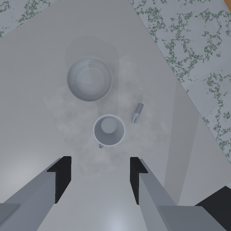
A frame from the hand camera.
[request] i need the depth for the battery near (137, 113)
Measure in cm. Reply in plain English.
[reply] Around 44.0 centimeters.
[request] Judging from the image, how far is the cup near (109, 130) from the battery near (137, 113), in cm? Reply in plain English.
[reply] Looks like 10.5 centimeters.
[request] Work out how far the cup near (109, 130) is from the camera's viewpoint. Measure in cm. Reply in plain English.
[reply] The cup near (109, 130) sits about 45.1 centimeters away.
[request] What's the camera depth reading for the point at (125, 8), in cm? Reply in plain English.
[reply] Close to 44.4 centimeters.
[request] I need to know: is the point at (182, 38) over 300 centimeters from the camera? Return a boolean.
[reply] false
